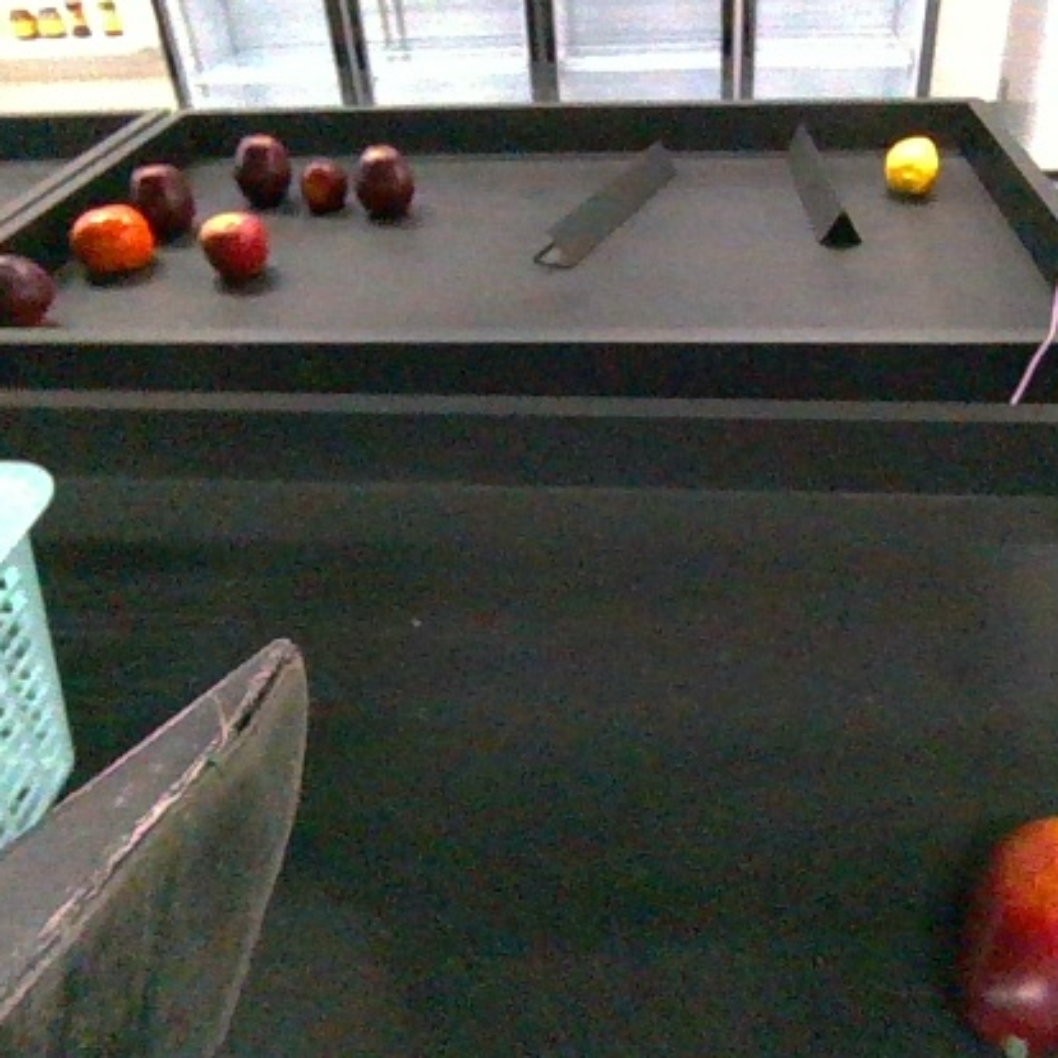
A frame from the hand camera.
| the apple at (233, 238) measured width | 0.07 m |
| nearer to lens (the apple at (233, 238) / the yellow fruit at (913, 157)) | the apple |
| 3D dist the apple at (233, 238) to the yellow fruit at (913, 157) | 0.84 m |
